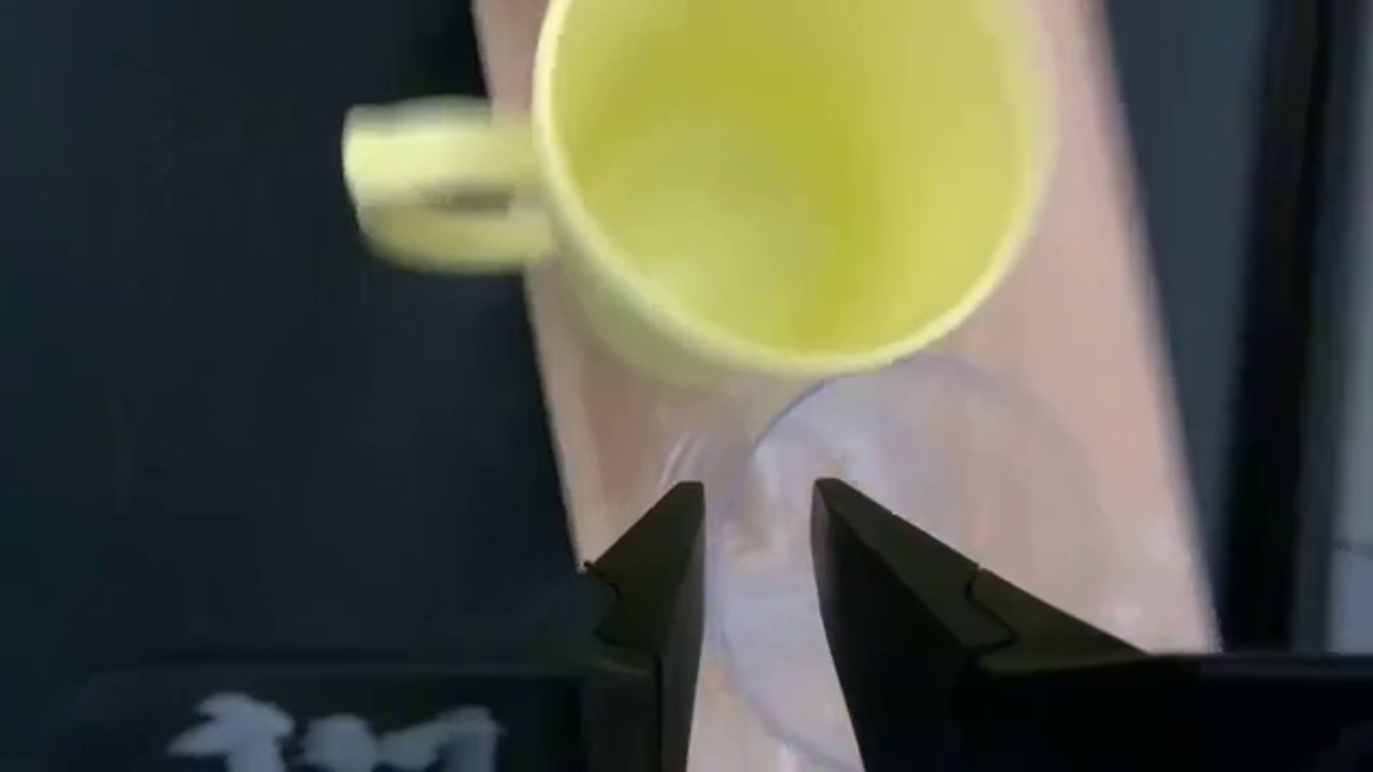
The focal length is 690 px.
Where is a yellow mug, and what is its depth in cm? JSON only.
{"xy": [769, 170], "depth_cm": 18.8}
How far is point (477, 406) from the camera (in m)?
0.23
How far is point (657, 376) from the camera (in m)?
0.20
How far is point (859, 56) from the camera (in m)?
0.15
